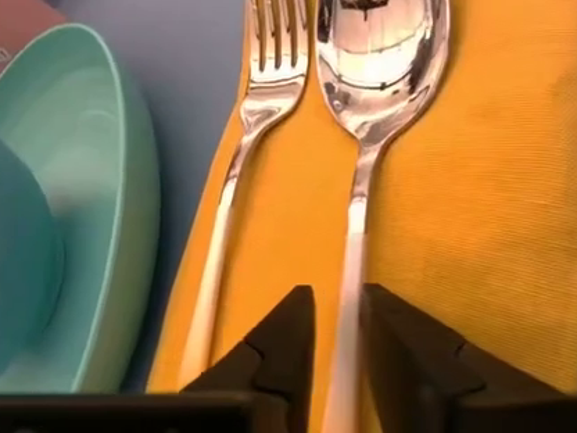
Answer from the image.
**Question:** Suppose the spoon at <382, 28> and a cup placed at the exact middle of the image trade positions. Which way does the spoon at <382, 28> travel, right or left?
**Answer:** left

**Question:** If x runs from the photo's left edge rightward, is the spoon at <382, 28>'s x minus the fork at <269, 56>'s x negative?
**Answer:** no

